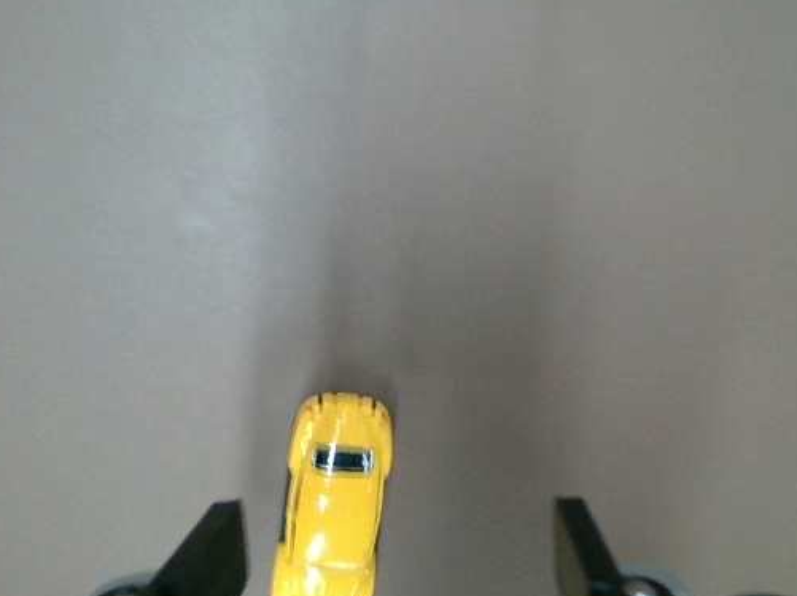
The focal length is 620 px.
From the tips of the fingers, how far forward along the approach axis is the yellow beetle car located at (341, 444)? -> ~8.3 centimetres.
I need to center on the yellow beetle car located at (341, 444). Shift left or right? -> Left.
